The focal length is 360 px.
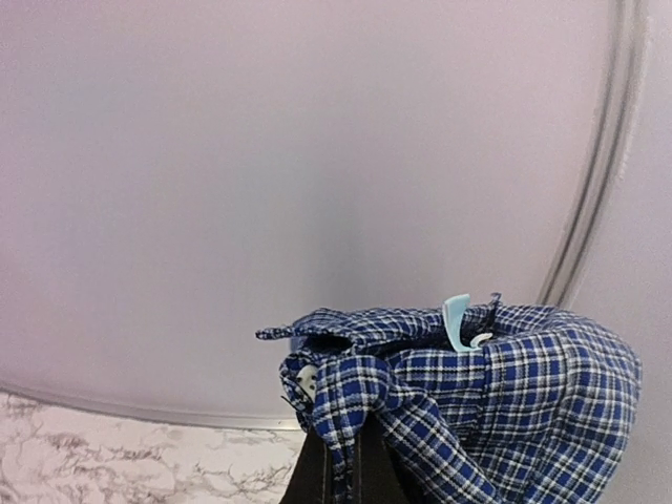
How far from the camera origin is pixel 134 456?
0.46 meters

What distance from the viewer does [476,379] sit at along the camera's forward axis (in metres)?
0.10

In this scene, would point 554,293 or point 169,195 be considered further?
point 554,293

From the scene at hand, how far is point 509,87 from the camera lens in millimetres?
297

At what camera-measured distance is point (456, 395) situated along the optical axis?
99mm

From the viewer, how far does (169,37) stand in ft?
0.85

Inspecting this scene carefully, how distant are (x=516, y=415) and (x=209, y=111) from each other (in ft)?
1.05

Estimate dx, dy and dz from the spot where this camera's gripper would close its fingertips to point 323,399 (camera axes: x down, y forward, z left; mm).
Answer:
(-14, -8, 2)

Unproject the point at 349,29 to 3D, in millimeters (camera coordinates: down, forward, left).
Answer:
(-187, 269, -18)

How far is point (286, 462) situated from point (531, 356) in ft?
1.62

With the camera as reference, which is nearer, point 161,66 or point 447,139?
point 161,66

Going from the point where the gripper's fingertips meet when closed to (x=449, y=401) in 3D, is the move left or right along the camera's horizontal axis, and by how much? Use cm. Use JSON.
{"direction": "right", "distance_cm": 3.6}

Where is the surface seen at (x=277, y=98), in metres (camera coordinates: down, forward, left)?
(-0.134, 0.300, 0.044)

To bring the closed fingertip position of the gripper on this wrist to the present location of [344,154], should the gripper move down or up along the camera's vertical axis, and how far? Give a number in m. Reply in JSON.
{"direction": "up", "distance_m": 0.141}

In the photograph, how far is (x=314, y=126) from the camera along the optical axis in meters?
0.32

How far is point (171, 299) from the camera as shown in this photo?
0.41 metres

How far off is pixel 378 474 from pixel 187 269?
0.37 m

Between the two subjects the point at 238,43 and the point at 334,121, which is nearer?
the point at 238,43

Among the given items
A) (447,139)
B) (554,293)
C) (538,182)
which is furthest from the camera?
(554,293)

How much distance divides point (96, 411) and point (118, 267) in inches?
13.68

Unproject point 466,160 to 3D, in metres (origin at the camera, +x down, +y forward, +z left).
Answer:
(-0.090, 0.338, -0.140)

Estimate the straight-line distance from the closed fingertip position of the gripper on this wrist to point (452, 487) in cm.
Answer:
3.8

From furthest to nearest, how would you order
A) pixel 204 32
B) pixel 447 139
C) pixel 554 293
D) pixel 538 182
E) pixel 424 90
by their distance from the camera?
pixel 554 293 → pixel 538 182 → pixel 447 139 → pixel 424 90 → pixel 204 32

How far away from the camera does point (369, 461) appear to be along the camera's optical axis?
69 mm

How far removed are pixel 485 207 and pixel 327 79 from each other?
0.21 meters

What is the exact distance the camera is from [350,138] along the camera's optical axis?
324mm

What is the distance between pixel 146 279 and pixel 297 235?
0.20 meters
